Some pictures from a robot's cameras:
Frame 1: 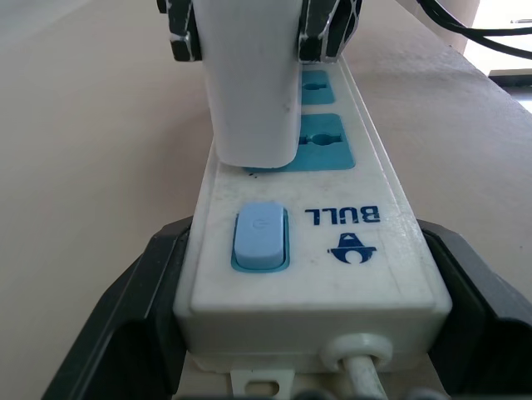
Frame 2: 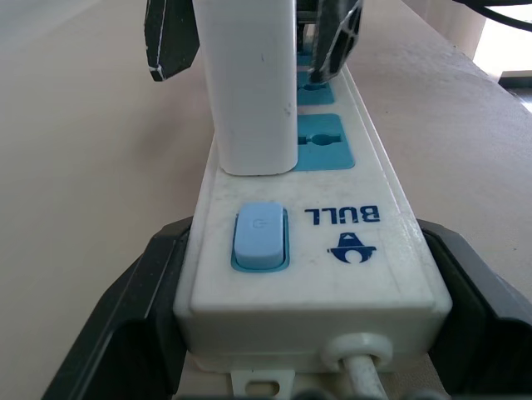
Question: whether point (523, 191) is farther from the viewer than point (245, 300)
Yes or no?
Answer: yes

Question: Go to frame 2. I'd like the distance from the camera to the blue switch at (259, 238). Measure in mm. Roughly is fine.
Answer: 71

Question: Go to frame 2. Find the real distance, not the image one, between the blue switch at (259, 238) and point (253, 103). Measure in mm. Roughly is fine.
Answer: 34

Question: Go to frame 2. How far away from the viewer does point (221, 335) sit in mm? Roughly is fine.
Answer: 68

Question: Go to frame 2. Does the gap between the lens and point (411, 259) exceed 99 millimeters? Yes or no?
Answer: no

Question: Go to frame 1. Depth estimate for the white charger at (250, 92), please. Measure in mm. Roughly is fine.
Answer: 77

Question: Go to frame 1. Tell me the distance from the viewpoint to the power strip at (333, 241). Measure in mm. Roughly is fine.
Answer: 76

